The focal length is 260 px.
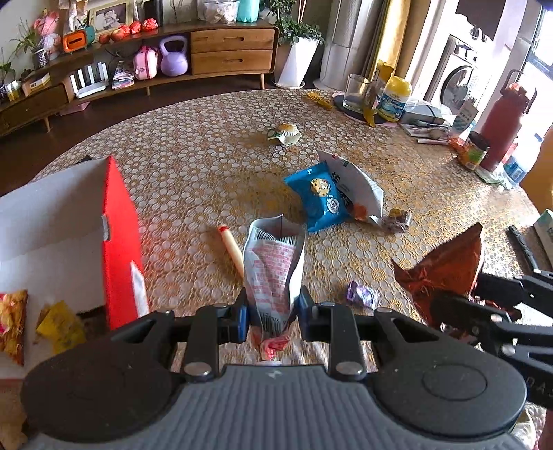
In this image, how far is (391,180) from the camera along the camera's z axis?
16.59 inches

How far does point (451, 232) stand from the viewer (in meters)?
0.37

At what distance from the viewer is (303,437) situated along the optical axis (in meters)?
0.04

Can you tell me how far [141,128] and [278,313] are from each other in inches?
18.99

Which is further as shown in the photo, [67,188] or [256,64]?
[256,64]

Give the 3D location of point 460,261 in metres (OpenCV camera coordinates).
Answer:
(0.129, 0.021, 0.143)

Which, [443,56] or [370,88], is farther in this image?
[443,56]

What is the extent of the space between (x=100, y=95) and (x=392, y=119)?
5.436 feet

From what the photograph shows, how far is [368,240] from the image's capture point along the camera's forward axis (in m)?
0.34

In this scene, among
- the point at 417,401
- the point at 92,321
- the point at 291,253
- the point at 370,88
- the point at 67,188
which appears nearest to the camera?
the point at 417,401

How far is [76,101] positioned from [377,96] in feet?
5.71

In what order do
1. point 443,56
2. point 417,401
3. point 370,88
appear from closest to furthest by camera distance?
point 417,401 → point 370,88 → point 443,56

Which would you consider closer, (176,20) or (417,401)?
(417,401)

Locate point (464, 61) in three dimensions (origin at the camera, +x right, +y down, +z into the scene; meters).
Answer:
(1.403, -1.242, 1.196)

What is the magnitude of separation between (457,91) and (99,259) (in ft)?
7.83

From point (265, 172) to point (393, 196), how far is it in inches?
8.47

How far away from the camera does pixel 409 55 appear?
4.002 feet

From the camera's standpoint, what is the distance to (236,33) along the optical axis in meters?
1.18

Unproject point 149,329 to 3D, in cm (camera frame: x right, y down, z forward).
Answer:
(-4.6, 3.6, 8.3)

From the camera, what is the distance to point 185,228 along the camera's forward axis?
1.045 ft

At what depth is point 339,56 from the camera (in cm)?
141.3

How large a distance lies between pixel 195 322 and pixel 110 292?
0.11 meters

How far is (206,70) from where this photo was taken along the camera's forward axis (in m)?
1.33
